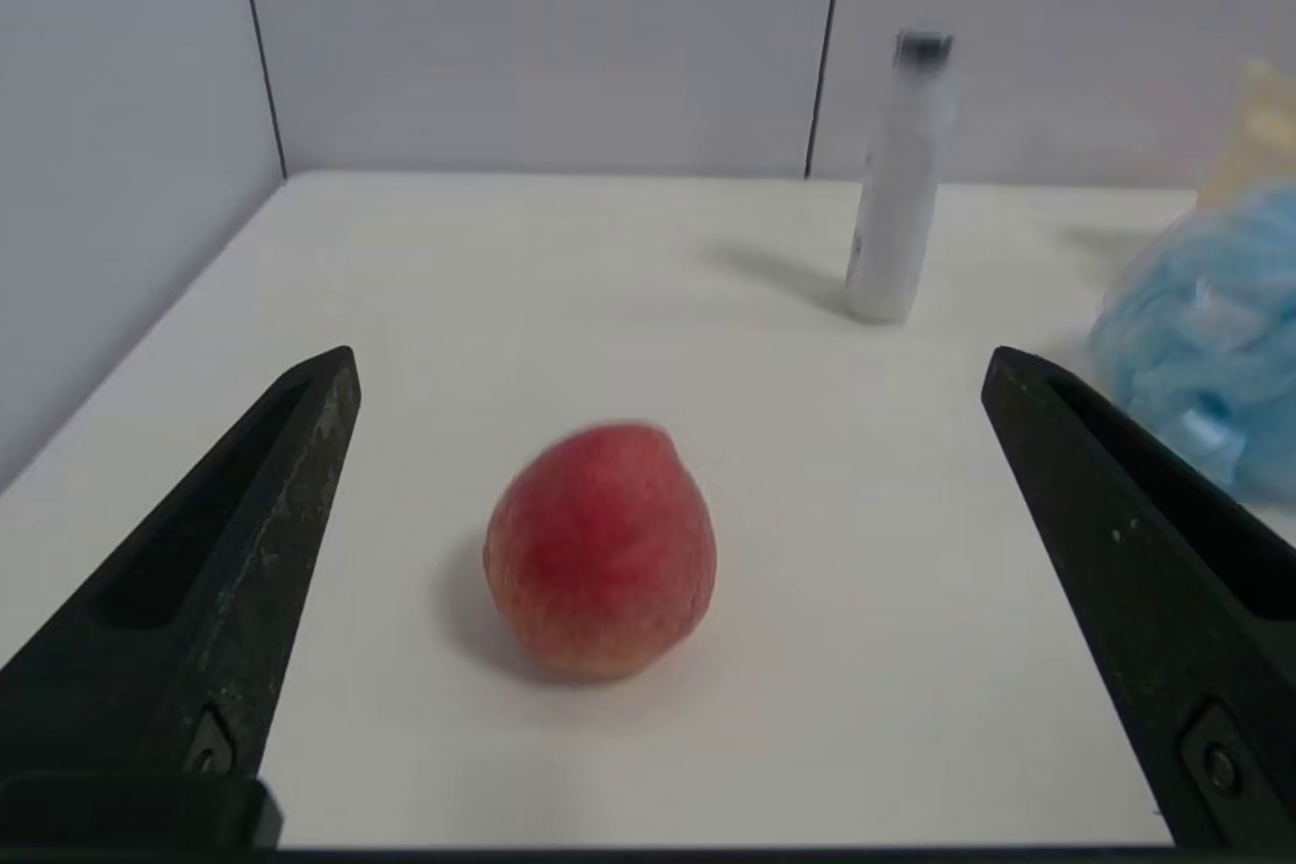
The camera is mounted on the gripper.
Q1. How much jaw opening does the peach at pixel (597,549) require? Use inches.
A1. 3 inches

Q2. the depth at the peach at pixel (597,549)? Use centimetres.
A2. 24 centimetres

